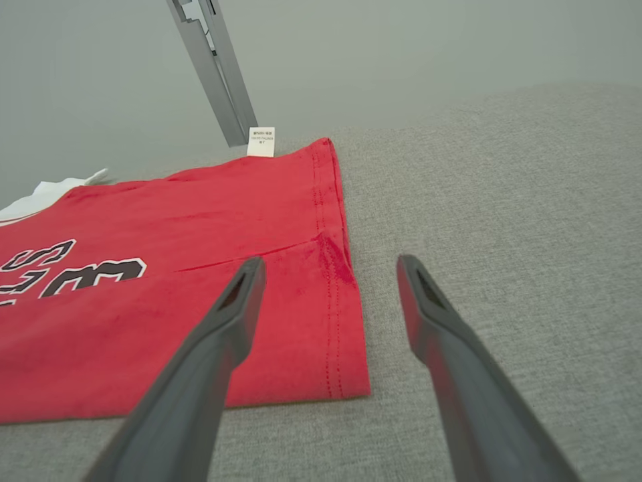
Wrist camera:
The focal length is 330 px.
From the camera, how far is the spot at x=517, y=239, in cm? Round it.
around 20cm
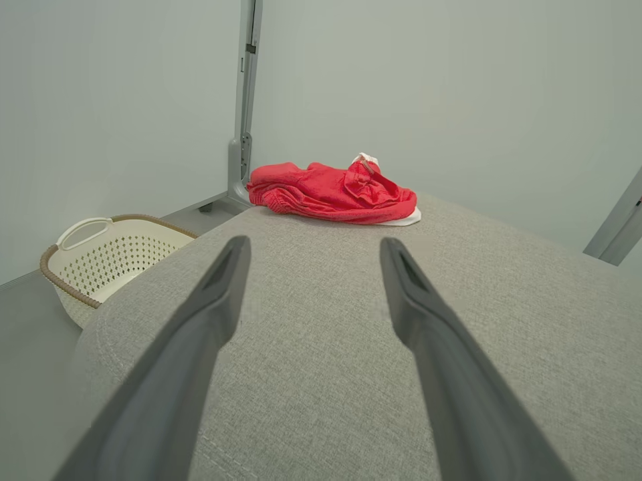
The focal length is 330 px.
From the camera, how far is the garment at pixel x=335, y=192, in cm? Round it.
around 41cm
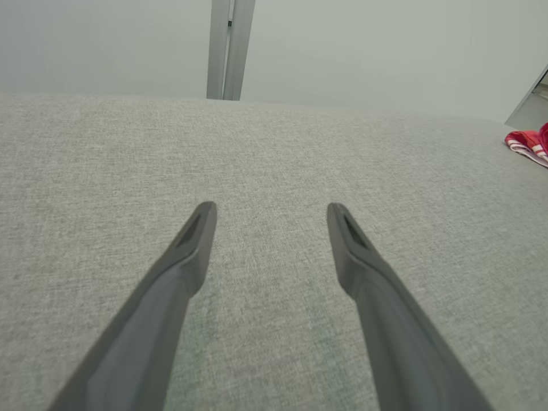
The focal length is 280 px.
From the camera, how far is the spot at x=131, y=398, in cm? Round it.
around 5cm
